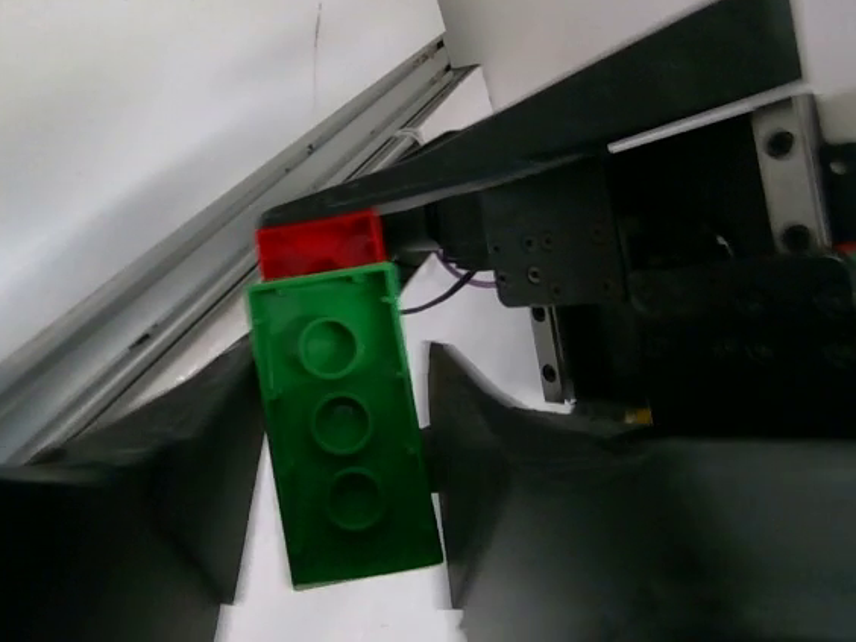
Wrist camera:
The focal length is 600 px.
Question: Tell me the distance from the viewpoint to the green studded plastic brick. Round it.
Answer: 5in.

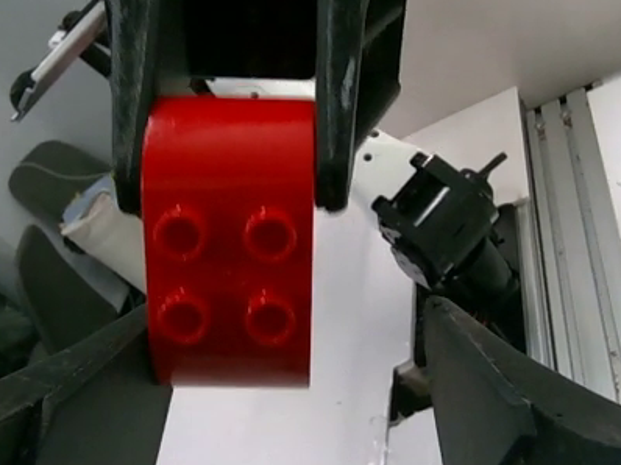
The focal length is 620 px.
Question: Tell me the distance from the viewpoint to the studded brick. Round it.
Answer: 4in.

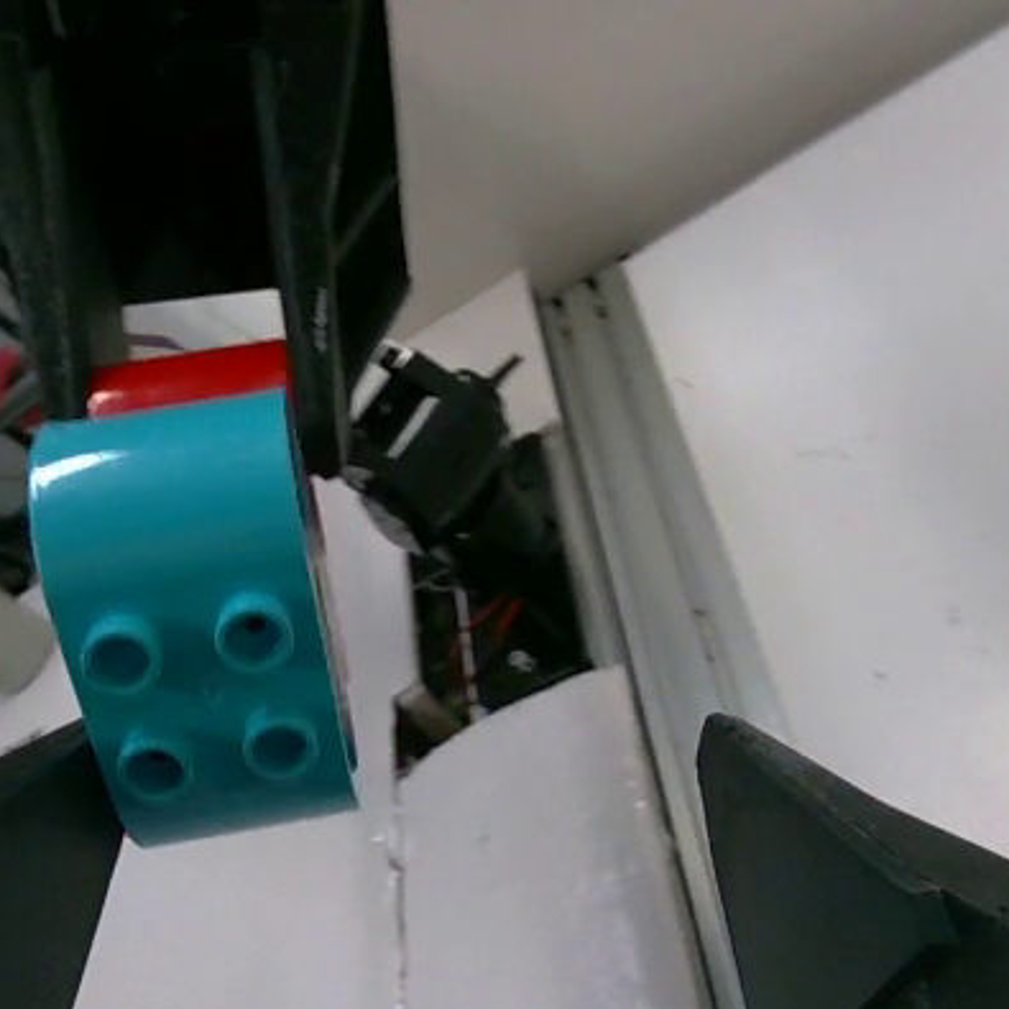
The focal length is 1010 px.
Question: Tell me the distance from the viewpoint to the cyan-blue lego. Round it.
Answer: 5in.

